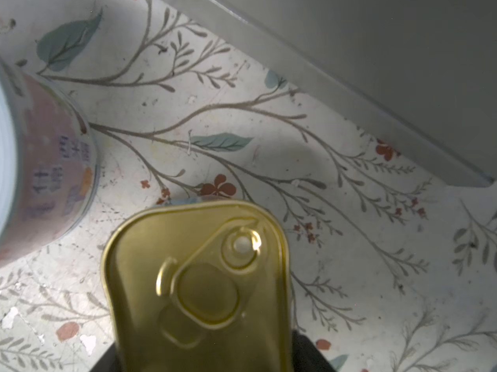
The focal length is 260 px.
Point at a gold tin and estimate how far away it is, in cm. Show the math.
Location: (195, 261)
Edge pixels: (114, 327), (289, 318)
Size in the image = √((289 − 114)² + (327 − 318)²) = 175 px
Physical size ≈ 5.2 cm
Depth = focal length × physical size ÷ size in the image = 260 × 5.2 ÷ 175 = 7.7 cm
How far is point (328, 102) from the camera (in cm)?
12.6
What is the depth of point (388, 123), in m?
0.116
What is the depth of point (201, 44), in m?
0.121
